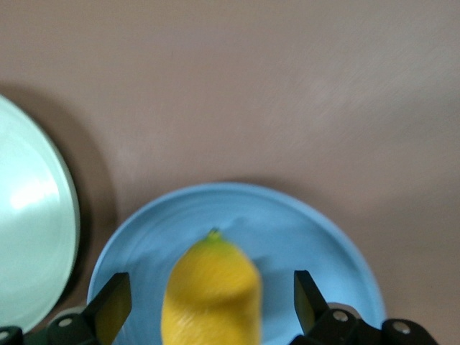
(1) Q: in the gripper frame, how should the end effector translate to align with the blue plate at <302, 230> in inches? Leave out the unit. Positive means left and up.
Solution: [-2.3, 0.8]
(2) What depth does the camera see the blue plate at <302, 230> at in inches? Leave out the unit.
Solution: 7.2
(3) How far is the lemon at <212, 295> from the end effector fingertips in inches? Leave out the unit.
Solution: 0.5
